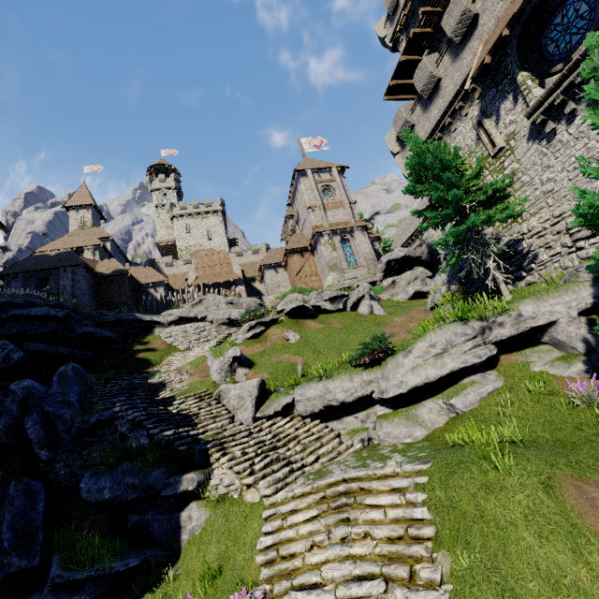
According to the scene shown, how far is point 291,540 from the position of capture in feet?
21.5

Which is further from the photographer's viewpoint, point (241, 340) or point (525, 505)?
point (241, 340)

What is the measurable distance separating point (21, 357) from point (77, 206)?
35627 millimetres

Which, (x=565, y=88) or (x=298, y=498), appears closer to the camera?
(x=298, y=498)

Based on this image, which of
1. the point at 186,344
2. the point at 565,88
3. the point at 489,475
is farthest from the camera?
the point at 186,344

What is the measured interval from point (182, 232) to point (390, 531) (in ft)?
206

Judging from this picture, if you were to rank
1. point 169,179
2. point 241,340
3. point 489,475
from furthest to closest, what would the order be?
point 169,179 > point 241,340 > point 489,475

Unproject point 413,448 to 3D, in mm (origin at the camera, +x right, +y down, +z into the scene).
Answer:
(3076, 4038, 8102)

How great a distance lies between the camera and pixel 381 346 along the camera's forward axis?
420 inches

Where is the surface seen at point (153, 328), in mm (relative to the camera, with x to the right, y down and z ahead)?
(-12219, 2459, 24984)

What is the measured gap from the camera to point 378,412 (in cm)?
1049

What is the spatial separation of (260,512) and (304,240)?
3270 cm

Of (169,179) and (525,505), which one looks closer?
(525,505)

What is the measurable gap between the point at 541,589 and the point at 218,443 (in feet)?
28.4

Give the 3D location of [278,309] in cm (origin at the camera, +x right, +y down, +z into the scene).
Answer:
(-159, 74, 2256)

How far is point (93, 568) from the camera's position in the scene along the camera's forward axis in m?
7.66

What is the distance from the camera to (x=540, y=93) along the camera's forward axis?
13.1 m

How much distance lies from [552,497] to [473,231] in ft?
38.2

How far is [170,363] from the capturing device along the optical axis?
21.4 m

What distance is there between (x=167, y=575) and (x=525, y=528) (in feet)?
28.2

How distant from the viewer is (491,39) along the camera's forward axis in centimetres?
1387

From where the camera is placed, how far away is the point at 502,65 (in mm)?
14461

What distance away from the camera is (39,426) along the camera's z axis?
12594mm
